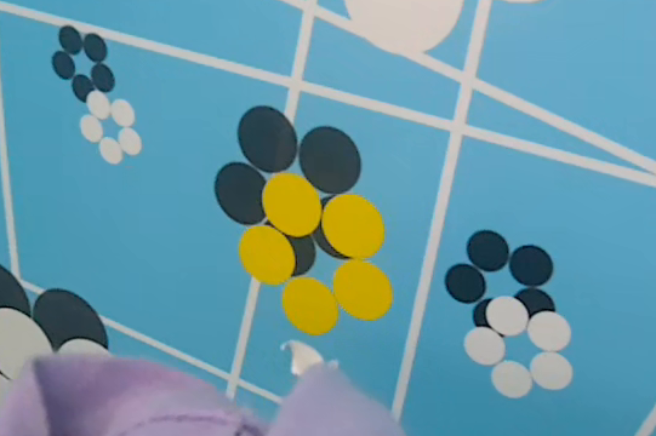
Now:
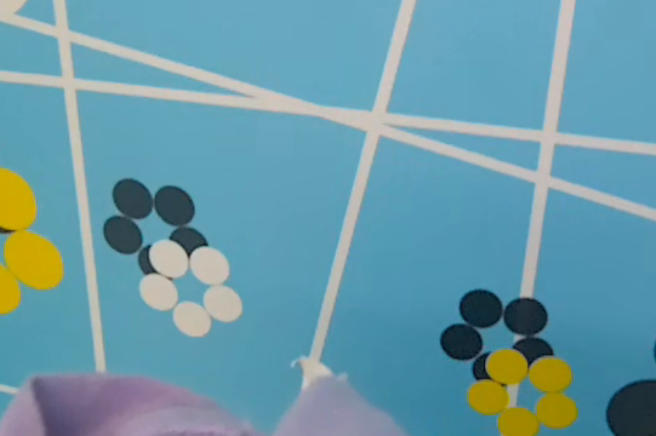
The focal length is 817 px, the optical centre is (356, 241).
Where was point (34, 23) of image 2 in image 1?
[441, 65]
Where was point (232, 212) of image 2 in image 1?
[591, 283]
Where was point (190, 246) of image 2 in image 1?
[535, 308]
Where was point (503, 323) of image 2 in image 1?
out of view
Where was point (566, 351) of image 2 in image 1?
out of view
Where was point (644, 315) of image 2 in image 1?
out of view
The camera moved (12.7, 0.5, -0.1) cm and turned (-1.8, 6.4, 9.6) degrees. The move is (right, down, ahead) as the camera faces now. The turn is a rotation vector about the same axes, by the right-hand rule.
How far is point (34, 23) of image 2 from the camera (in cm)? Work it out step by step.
In image 1: (441, 65)
Lens distortion: small, but non-square pixels can throw off triangulation
Estimated depth ≈ 36.1 cm
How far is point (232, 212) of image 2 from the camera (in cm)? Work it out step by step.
In image 1: (591, 283)
Lens distortion: small
Without the rotation = (591, 283) rotated by (1.8, -6.4, -9.6) degrees = (497, 225)
Parallax in x = 497 − 232 = 265 px
Pixels from centre = 497 − 356 = 141 px
Depth = (focal length × move right − pixels from centre × move ahead) / parallax = (817 × 12.7 − 141 × (-0.1)) / 265 = (10375.9 − (-14.1)) / 265 = 10390 / 265 = 39.2 cm
